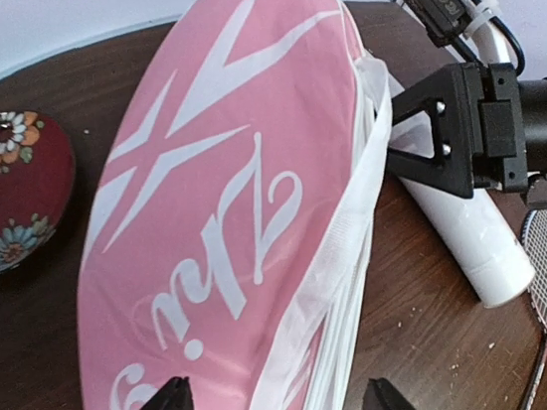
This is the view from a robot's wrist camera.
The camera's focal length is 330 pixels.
[request] Need to know if point (450, 10) is further from the camera than point (94, 314).
[reply] No
[request] Need to know if point (539, 249) is further from the camera than point (455, 280).
[reply] Yes
[request] Need to know if point (489, 40) is further from the camera than point (46, 175).
[reply] No
[request] Where along the depth axis is point (37, 217), counting from the camera (millimeters)?
[reply] 218 mm
